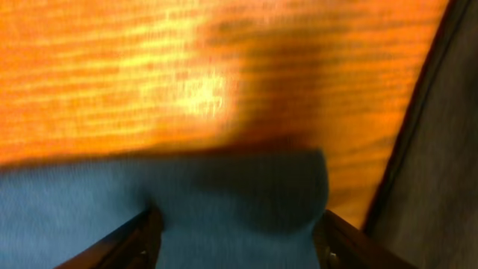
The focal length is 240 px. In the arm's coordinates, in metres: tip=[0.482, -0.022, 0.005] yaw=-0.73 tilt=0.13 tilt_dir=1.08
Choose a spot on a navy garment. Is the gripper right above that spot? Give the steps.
Navy garment: pixel (241, 202)
Spot straight below the gripper: (236, 215)
Gap right in the picture ≈ 0.002 m
Gap up in the picture ≈ 0.006 m
Picture right, in the arm's axes = (cos(yaw), sin(yaw)) = (cos(-0.73), sin(-0.73)) = (0.745, -0.667)
Picture up, in the arm's axes = (-sin(yaw), cos(yaw)) = (0.667, 0.745)
Move = gap right × picture right + gap up × picture up = 0.002 × (0.745, -0.667) + 0.006 × (0.667, 0.745) = (0.005, 0.003) m
New position = tip + move = (0.482, -0.022) + (0.005, 0.003) = (0.487, -0.019) m
Distance to move = √(0.005² + 0.003²) = 0.006 m
Lined up (within 0.02 m)? 0.006 < 0.02, so yes
